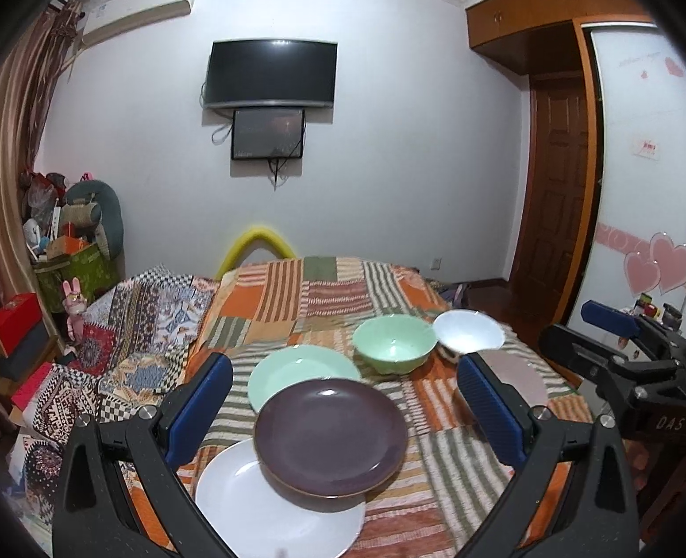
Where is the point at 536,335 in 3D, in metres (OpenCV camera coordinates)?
(1.378, 0.406, 1.554)

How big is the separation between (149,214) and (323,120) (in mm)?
1184

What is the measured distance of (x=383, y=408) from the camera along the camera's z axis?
341 mm

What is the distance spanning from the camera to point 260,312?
0.733 metres

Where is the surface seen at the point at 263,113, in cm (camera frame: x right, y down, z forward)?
(-43.3, -89.0, 122.4)

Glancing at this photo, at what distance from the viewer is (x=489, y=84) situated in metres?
1.533

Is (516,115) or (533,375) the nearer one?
(533,375)

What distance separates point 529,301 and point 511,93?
1845mm

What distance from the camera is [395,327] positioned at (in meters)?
0.511

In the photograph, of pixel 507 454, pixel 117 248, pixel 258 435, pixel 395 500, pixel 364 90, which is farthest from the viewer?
pixel 364 90

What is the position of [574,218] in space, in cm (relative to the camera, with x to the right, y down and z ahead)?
(172.2, -44.9, 143.8)

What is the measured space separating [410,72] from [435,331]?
5.713 ft

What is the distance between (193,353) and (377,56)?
6.043ft

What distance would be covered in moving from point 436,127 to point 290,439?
6.319 ft

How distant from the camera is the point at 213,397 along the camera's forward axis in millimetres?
91

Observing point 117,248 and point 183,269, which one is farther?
point 183,269

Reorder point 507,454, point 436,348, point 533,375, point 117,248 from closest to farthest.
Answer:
1. point 507,454
2. point 533,375
3. point 436,348
4. point 117,248

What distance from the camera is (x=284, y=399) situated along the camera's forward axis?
0.351 metres

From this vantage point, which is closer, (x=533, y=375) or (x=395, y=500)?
(x=395, y=500)

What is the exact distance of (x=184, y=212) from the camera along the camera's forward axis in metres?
1.373

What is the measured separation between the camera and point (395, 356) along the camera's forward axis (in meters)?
0.476

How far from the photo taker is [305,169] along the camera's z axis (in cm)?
148.7

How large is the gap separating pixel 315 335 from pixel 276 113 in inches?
49.71
